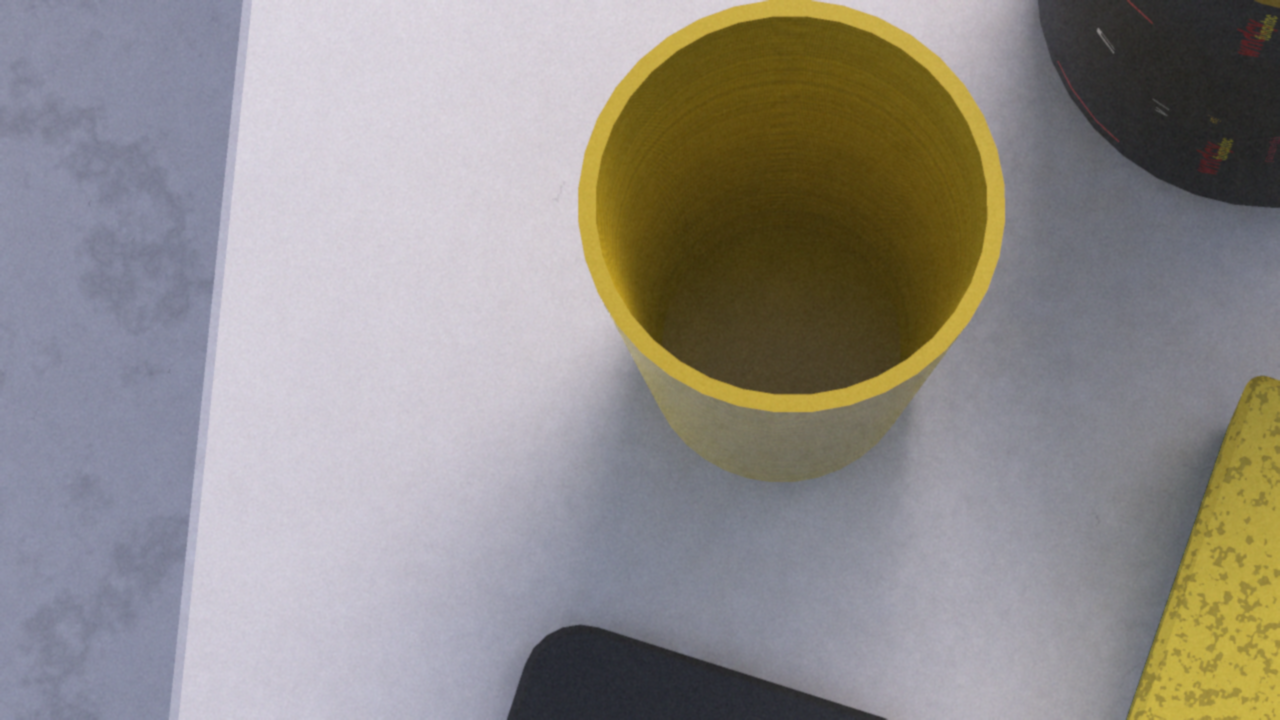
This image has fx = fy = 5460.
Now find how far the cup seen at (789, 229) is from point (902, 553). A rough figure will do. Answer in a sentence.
Point (902, 553) and the cup seen at (789, 229) are 6 cm apart.
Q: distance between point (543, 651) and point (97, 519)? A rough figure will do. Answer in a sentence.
The 3D distance between point (543, 651) and point (97, 519) comes to 80 cm.
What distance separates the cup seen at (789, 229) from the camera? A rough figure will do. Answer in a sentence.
In camera coordinates, the cup seen at (789, 229) has a depth of 103 cm.
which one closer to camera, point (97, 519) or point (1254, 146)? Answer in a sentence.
Between point (1254, 146) and point (97, 519), the nearer to the camera turns out to be point (1254, 146).
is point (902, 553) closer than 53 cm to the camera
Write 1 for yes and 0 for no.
0
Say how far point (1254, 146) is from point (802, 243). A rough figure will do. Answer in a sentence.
In the real scene, point (1254, 146) and point (802, 243) are separated by 9 cm, point to point.
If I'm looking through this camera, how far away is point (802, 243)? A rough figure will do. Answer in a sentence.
From the look of it, point (802, 243) is 103 cm from the camera.
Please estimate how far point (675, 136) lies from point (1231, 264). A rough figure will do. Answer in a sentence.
As the crow flies, point (675, 136) to point (1231, 264) is 13 cm.
